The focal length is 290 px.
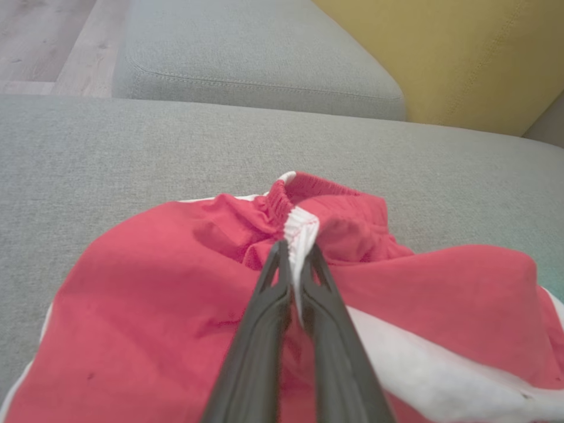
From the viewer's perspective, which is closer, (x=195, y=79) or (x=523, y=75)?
(x=195, y=79)

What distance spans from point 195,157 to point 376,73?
0.515 m

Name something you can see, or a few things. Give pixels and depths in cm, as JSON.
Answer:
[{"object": "garment", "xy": [153, 305], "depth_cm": 13.6}, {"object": "yellow cushion", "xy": [475, 52], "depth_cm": 51.7}]

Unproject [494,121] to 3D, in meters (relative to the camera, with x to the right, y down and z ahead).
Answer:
(0.469, -0.199, 0.609)

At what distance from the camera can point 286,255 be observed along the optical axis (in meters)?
0.094

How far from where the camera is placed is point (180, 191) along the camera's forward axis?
216 millimetres

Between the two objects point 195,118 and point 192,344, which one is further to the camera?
point 195,118

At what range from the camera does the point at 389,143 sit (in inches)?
13.32

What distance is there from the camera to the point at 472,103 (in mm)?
566

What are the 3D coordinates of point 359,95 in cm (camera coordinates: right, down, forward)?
(14.7, -22.1, 54.6)

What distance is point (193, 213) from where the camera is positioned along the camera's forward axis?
171 millimetres

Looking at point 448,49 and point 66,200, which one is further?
point 448,49

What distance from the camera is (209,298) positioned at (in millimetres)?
139

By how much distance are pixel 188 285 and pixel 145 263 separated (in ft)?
0.073

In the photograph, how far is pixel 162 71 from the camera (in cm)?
44.3

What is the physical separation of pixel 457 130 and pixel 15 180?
528mm

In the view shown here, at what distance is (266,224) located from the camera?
18.0cm

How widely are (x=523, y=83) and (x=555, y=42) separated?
80 millimetres
